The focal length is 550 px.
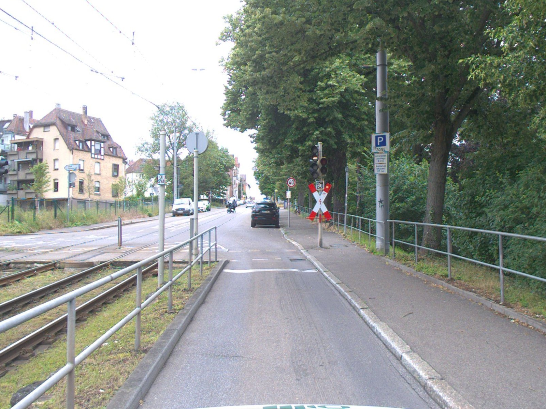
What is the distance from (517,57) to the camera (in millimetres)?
7040

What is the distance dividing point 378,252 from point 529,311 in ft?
32.1

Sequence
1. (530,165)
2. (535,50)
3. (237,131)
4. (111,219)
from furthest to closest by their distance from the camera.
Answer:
(111,219) → (237,131) → (530,165) → (535,50)

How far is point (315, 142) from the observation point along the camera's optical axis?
2487 centimetres

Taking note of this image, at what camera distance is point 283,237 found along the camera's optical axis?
86.8 ft

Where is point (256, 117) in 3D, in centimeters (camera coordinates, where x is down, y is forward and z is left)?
(-429, 2855, 84)

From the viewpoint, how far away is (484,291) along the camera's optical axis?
821 cm

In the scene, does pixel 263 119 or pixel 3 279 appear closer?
pixel 3 279

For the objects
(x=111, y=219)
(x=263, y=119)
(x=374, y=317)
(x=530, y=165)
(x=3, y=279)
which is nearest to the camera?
(x=374, y=317)

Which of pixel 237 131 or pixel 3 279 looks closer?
pixel 3 279

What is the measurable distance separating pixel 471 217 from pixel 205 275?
20.2 ft

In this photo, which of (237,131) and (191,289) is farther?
(237,131)

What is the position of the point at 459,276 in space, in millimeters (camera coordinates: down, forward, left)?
(1164, 9313, -3167)

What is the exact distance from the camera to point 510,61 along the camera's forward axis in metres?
6.91

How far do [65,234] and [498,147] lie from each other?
866 inches

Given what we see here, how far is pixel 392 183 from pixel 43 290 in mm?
14952

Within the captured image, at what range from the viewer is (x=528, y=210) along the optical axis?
908 centimetres

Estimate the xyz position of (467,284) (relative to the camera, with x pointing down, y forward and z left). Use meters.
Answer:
(1.24, 8.87, -3.13)

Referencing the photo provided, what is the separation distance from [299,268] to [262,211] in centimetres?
2103

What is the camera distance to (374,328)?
23.0ft

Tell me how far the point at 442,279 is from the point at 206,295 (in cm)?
408

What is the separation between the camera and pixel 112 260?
55.4ft

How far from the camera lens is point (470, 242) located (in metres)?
12.3
